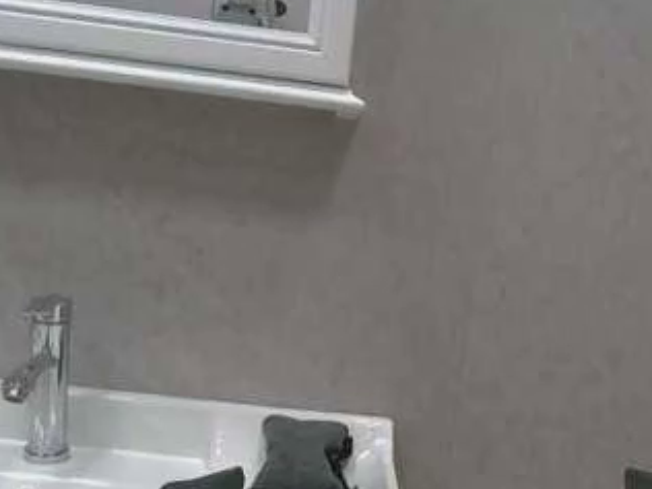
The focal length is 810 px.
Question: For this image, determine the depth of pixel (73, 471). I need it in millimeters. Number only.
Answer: 919

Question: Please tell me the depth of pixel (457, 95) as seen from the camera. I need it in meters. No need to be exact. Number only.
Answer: 0.96

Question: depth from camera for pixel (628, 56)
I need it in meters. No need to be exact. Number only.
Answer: 0.95

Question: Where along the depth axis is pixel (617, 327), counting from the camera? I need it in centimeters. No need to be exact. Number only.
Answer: 98

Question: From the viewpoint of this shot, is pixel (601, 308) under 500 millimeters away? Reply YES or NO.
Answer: NO.

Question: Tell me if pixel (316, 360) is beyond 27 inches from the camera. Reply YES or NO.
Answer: YES.

